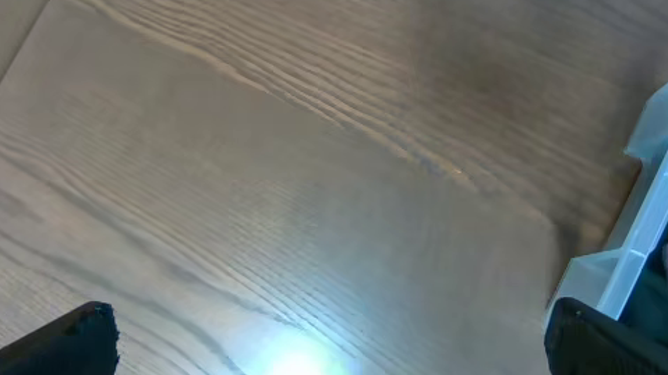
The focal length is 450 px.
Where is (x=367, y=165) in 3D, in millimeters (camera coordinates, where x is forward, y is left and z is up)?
(427, -31, 21)

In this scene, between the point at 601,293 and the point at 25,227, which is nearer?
the point at 601,293

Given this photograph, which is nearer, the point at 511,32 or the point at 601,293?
the point at 601,293

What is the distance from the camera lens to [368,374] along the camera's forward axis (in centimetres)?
40.5

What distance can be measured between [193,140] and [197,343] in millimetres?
197

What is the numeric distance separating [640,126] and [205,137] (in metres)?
0.398

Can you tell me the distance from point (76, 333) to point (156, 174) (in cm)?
39.8

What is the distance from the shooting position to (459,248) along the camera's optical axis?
407 mm

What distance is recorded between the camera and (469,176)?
41.3 centimetres

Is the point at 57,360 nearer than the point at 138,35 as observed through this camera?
Yes

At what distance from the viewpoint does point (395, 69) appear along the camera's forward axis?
43.5 cm

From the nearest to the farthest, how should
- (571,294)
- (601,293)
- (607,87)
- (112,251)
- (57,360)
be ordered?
(57,360), (601,293), (571,294), (607,87), (112,251)

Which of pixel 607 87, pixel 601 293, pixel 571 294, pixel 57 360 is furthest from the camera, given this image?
pixel 607 87

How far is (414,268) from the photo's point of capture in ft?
1.346

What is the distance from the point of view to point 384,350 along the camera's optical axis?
1.330ft

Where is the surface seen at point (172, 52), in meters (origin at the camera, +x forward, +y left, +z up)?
(0.471, 0.173, 0.144)

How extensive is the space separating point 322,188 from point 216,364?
190 mm

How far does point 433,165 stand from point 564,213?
11.9 cm

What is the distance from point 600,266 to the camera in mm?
310

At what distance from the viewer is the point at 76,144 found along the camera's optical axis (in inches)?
18.65

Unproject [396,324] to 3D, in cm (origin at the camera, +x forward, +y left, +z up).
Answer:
(40.7, -5.5, -12.0)

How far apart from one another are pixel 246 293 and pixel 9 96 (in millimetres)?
355

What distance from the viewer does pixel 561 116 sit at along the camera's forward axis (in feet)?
1.340
